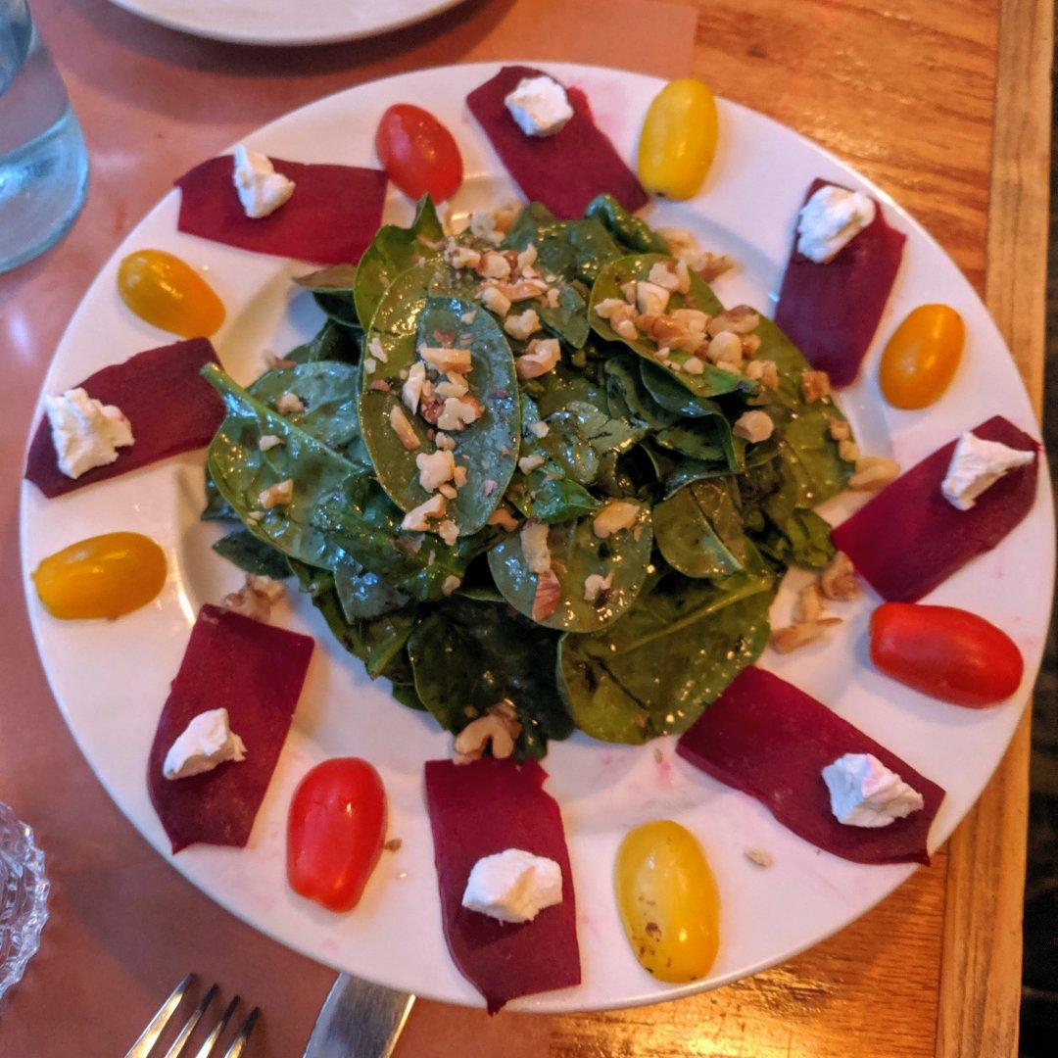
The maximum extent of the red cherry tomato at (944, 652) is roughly 3.9 centimeters.
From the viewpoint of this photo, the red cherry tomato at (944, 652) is 29.1 centimeters away.
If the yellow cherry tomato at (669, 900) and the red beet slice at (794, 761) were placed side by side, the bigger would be the red beet slice.
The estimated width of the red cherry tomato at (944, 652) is 2.2 centimeters.
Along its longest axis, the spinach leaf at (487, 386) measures 6.6 centimeters.
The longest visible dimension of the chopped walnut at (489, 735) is 1.9 centimeters.
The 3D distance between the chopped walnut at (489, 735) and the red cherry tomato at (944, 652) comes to 11.4 centimeters.
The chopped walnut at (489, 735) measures 1.2 centimeters across.
